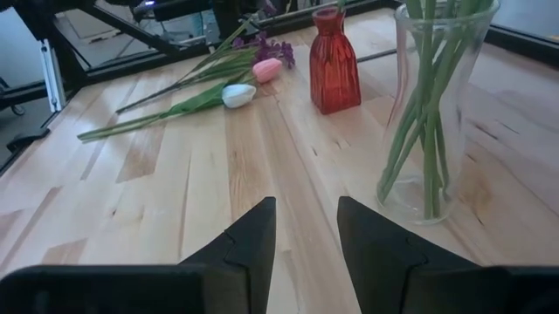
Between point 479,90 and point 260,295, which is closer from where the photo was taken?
point 260,295

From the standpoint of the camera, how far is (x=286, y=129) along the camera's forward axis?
342 millimetres

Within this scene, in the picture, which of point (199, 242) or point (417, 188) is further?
point (199, 242)

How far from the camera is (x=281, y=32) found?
0.65 meters

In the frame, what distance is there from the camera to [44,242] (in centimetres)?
26.9

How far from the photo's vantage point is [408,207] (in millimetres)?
220

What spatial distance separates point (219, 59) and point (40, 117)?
354mm

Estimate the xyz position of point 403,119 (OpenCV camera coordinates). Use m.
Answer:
(0.082, -0.026, 0.188)

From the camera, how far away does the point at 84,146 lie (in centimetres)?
41.0

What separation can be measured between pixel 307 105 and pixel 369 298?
317mm

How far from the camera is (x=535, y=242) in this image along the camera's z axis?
0.602 feet

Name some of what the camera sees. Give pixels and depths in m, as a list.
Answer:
- red vase (336, 64): 0.324 m

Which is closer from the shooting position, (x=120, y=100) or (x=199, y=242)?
(x=199, y=242)

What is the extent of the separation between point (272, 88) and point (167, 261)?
0.29 meters

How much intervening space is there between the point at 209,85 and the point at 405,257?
48.2 cm

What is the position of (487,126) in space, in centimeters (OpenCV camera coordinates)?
(20.6, -3.1, 27.9)

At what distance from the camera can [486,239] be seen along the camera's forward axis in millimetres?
191

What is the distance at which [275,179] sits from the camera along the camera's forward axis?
0.28 meters
